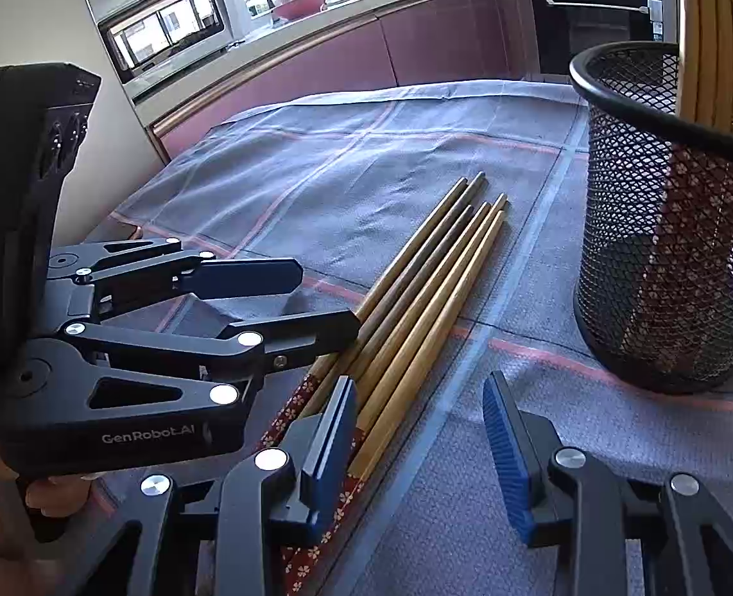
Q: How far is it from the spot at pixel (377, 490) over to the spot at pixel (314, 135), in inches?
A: 12.2 inches
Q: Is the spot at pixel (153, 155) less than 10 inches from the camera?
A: no
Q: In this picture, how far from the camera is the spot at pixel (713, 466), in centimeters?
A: 8.0 centimeters
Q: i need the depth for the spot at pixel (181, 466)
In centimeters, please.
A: 14.8 centimeters
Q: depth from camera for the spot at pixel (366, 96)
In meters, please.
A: 0.364 meters
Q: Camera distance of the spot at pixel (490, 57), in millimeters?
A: 1553 millimeters
